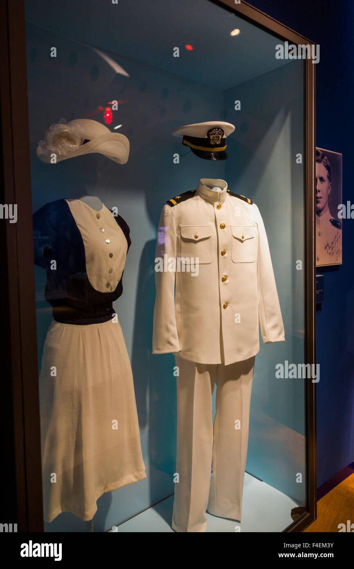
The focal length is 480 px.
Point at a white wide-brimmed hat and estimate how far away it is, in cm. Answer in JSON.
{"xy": [82, 141], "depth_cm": 182.7}
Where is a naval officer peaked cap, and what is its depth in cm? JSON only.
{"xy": [206, 138], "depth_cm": 221.8}
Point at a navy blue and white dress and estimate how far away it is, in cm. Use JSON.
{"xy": [85, 360], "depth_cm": 186.1}
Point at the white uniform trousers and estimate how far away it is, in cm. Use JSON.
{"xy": [211, 441], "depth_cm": 229.5}
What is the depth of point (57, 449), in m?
1.77
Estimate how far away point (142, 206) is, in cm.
220.3
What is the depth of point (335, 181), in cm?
294.1
